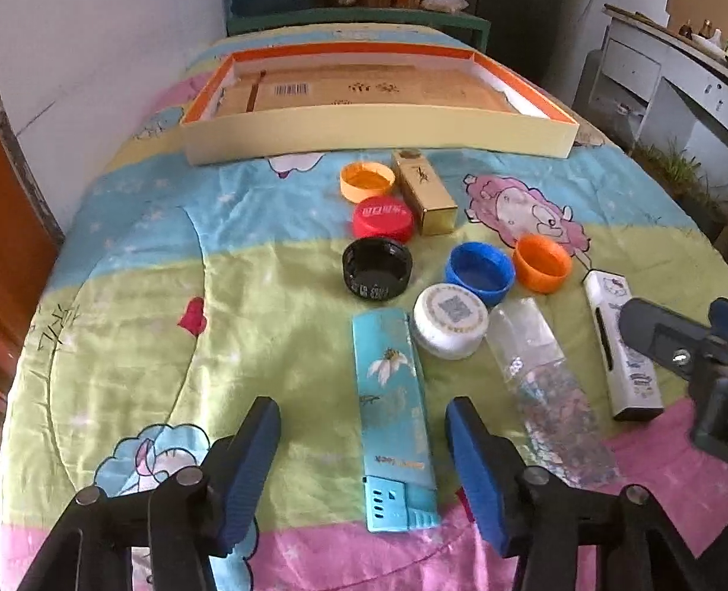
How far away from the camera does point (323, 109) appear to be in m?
0.209

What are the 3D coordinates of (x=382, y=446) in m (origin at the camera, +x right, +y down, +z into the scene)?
(0.006, 0.048, 0.109)

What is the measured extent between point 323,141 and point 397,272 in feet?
0.400

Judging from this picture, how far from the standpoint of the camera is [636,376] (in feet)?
0.396

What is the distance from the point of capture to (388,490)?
0.099m

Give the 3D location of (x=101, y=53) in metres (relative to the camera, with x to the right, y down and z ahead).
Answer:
(-0.239, -0.226, 0.211)

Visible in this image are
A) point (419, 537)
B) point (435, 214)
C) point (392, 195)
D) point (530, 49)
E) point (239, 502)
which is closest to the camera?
point (239, 502)

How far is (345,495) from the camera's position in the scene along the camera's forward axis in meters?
0.104

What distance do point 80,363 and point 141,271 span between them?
2.24 inches

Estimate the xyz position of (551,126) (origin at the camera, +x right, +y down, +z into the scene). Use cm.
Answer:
(14.4, -13.2, 23.3)

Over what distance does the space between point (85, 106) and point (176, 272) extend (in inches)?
8.19

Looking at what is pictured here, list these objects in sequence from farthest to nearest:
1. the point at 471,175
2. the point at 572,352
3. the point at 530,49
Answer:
the point at 530,49, the point at 471,175, the point at 572,352

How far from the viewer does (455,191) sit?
210 millimetres

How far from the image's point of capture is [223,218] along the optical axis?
0.187 m

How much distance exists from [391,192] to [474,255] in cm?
6.4

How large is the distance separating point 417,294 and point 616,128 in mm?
1667

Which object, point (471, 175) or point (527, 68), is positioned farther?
point (527, 68)

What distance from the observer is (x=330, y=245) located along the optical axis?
0.573 ft

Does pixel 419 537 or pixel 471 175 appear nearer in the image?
pixel 419 537

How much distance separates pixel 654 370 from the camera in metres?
0.123

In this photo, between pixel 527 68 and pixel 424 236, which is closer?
pixel 424 236

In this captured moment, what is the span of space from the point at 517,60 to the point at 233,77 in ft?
7.109

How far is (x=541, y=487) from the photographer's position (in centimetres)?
6.8
